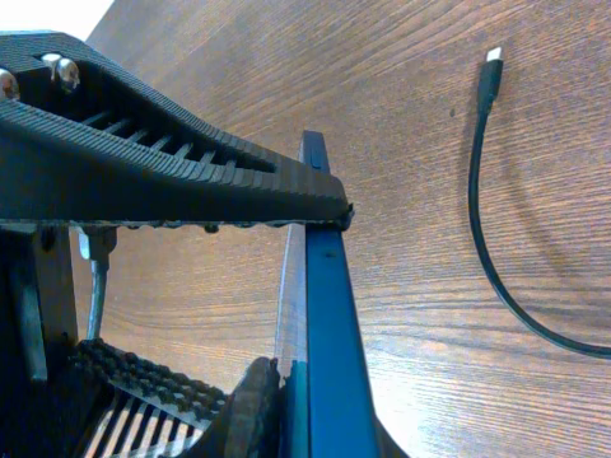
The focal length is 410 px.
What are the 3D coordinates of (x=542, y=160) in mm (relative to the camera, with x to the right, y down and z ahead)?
(110, -31, 190)

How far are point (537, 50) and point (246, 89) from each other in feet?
0.72

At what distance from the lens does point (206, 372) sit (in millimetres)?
392

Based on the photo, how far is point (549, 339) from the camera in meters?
0.17

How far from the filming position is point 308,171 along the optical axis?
90 millimetres

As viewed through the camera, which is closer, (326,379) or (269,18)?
(326,379)

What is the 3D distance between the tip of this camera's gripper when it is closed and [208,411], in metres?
0.05

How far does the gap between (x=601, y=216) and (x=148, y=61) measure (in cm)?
46.3

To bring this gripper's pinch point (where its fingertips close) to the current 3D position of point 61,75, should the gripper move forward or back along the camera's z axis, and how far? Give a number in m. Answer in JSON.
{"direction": "back", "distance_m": 0.018}

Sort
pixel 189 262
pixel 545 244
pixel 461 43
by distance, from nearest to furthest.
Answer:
pixel 545 244 → pixel 461 43 → pixel 189 262

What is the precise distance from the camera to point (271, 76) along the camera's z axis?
12.61 inches

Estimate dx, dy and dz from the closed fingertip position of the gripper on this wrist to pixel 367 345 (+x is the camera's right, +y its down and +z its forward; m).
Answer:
(0.040, 0.039, 0.166)

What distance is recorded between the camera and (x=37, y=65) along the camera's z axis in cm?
7.2

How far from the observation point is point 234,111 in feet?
1.16

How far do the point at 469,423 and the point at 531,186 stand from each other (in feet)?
0.41

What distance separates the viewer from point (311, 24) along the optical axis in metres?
0.29

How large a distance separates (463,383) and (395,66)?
0.597ft

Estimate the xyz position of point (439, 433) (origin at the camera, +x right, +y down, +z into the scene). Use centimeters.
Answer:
(7.4, 11.3, 22.9)

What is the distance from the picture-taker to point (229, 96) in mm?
359

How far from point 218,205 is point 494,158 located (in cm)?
17.8

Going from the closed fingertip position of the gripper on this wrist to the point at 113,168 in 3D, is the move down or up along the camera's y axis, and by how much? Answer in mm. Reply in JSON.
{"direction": "up", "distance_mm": 43}

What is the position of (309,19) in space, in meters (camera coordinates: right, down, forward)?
(0.003, -0.148, 0.291)

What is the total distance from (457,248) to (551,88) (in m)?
0.09

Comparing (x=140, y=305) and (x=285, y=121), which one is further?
(x=140, y=305)

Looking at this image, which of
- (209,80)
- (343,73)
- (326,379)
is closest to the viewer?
(326,379)

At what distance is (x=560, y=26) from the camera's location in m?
0.18
